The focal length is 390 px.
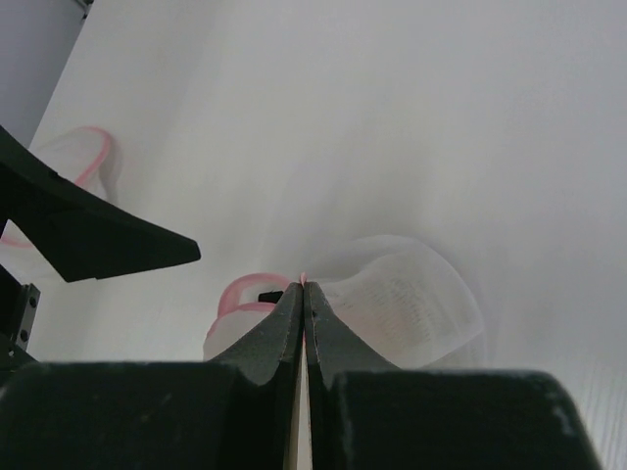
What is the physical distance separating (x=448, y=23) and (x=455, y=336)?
0.965ft

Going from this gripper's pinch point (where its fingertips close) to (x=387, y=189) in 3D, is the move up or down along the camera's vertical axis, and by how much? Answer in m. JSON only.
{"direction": "up", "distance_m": 0.064}

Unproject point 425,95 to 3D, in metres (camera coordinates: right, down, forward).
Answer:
(0.105, -0.133, 0.356)

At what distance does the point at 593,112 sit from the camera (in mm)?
299

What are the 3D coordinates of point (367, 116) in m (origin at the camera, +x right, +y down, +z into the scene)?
(0.053, -0.119, 0.373)

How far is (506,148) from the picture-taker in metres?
0.316

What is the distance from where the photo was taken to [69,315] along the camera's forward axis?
0.449 m

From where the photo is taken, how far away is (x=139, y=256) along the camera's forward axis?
0.705 ft

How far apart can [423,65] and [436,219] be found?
157 mm

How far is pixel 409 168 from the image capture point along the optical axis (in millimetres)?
342

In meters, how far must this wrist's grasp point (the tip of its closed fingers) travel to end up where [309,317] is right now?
0.042

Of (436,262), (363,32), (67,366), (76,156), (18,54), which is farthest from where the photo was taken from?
(18,54)

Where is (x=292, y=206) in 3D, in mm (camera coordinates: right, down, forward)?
(-20, -31, 376)

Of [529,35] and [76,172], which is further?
[76,172]

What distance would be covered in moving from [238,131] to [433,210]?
233mm

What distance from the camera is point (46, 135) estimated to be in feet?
1.855

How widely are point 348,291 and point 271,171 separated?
0.151 m

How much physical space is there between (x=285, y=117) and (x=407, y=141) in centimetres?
13.6

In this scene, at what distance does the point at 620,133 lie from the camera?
0.288m

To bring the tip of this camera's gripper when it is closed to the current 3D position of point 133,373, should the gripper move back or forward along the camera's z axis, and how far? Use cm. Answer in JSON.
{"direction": "back", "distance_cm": 11.5}

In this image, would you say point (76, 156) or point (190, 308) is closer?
point (190, 308)

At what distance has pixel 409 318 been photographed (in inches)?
12.09

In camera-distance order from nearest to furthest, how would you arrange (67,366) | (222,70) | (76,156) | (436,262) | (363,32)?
(67,366) → (436,262) → (363,32) → (222,70) → (76,156)

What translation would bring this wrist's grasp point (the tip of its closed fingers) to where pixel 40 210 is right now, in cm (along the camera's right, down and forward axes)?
(-12.7, -3.4, 3.2)

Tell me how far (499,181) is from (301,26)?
286 millimetres

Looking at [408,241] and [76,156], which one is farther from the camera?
[76,156]

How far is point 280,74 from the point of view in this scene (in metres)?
0.429
